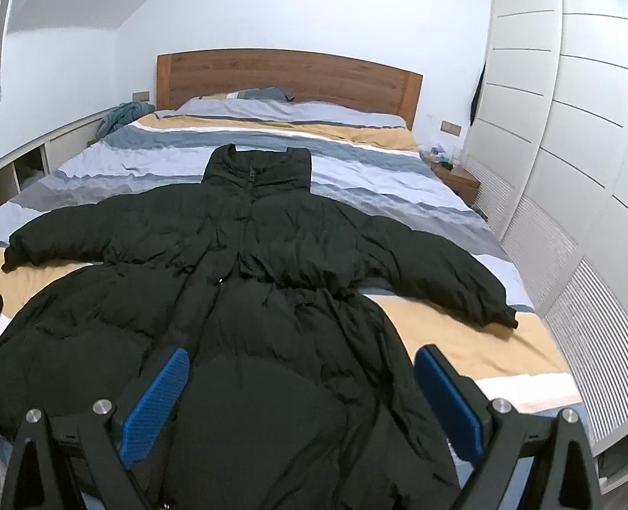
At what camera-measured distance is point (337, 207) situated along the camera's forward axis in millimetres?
604

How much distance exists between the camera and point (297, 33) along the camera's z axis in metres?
1.389

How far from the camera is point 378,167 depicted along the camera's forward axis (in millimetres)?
1062

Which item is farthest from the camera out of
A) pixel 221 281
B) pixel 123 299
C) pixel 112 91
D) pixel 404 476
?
pixel 112 91

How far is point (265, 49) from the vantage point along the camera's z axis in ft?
4.732

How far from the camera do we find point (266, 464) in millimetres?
178

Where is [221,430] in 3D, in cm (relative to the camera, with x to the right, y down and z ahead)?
(-7.6, 14.6, 19.2)

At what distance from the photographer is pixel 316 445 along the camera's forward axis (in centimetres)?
20.8

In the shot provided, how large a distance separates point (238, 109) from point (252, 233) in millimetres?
1266

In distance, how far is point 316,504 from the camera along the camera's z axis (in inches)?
6.10

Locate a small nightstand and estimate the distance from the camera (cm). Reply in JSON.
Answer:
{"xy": [457, 179], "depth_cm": 155.8}

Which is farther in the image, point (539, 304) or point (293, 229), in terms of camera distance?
point (539, 304)

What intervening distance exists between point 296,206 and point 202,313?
349mm

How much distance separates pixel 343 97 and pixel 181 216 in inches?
59.08

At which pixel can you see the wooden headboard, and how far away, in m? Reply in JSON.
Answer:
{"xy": [287, 78], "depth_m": 1.552}

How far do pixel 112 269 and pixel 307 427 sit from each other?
0.355 metres

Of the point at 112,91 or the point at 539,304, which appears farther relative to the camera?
the point at 112,91

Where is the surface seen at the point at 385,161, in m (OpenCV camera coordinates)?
(0.319, -0.417, 1.177)

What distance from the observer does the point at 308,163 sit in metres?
0.726
